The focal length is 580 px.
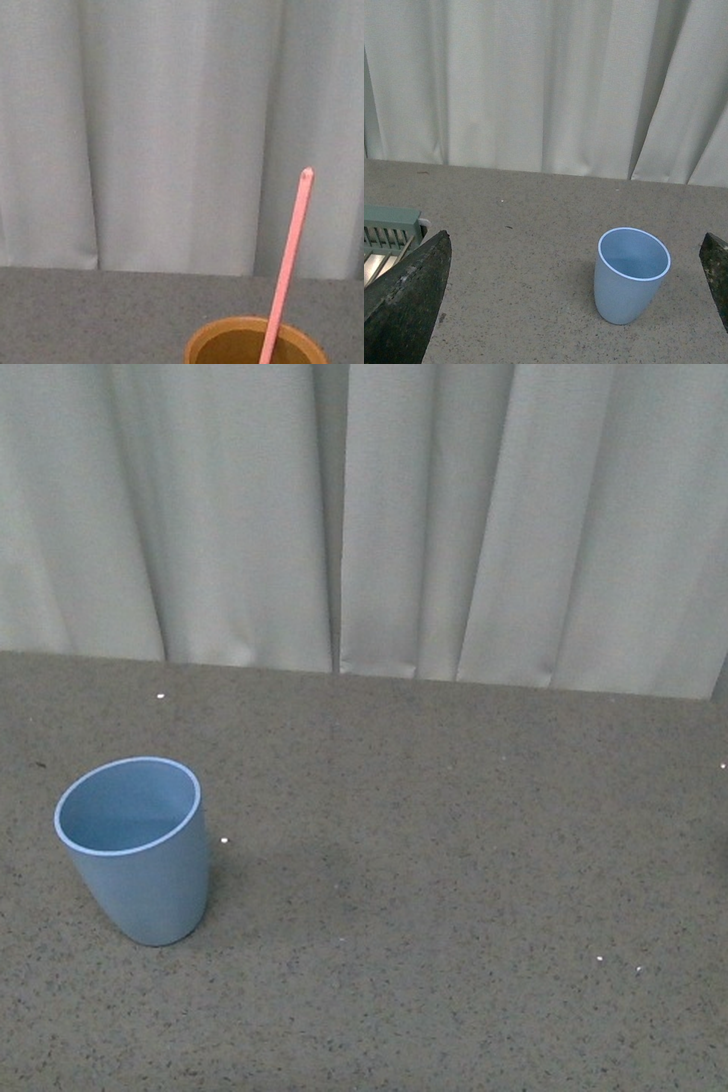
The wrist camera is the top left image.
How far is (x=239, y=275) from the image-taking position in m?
0.63

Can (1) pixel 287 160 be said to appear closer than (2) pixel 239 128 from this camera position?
No

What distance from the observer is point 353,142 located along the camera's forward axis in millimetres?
573

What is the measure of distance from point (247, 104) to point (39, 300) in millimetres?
280

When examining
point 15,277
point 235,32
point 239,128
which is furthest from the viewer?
point 15,277

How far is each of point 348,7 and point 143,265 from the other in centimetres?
32.6

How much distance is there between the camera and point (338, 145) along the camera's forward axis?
0.58m

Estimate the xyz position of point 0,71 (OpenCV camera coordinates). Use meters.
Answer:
(-0.162, -0.098, 0.521)

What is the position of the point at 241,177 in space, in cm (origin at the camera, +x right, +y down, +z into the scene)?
(5.8, -0.4, 58.3)

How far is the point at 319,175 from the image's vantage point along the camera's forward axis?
600 mm

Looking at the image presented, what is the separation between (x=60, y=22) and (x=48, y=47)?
0.02m

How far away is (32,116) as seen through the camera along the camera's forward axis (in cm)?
54.3

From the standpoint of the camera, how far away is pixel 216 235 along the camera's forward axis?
1.987ft

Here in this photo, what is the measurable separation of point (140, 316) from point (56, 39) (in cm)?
26.7

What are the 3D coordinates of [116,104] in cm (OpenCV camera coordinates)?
(-6.6, -7.5, 57.6)

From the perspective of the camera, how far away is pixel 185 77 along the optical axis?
0.54m

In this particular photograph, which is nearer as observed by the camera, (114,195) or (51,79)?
(51,79)

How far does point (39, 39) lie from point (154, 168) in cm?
16.4

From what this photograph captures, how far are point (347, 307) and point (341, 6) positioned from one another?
0.932 ft

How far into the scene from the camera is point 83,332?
0.53 metres

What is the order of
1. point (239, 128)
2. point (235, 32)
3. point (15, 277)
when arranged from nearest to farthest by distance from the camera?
point (235, 32) < point (239, 128) < point (15, 277)

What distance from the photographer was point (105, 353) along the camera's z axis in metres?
0.51
